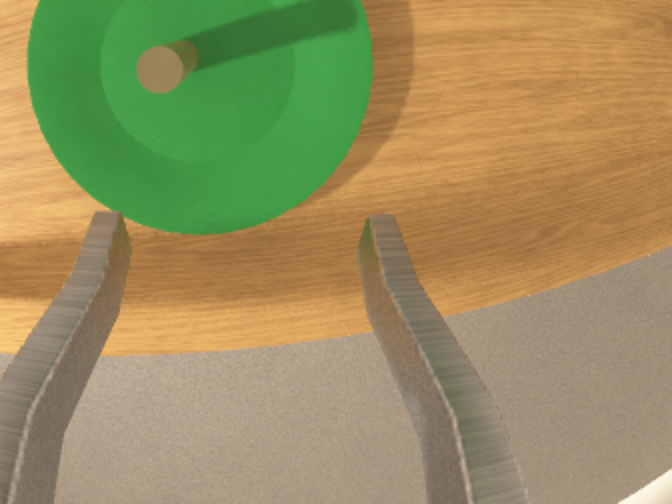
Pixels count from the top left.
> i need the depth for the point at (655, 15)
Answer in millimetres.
about 349 mm
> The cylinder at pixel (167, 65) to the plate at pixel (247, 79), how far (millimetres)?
about 101 mm
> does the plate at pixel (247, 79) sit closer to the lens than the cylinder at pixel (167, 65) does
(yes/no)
no
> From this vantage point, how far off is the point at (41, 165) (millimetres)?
about 306 mm
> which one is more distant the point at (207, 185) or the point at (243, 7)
the point at (207, 185)
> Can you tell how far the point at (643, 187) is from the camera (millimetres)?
about 455 mm
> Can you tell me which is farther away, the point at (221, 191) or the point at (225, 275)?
the point at (225, 275)
